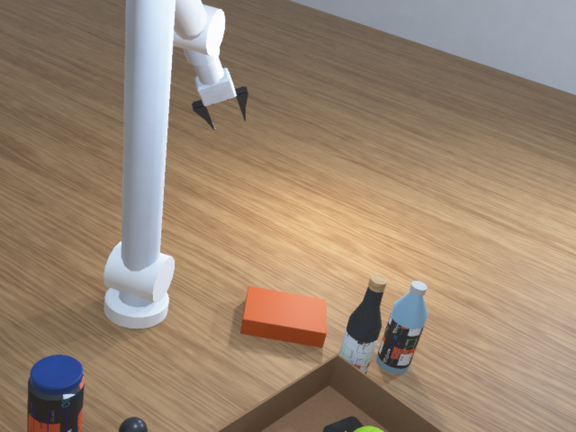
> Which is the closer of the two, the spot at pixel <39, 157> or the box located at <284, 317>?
The box located at <284, 317>.
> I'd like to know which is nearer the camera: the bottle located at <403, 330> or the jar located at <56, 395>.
The jar.
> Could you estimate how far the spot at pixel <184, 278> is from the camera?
140 cm.
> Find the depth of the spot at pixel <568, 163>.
261 cm.
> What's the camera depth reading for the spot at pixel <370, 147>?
232 cm.
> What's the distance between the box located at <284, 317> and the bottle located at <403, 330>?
24 cm.
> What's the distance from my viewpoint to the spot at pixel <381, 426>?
112 cm.
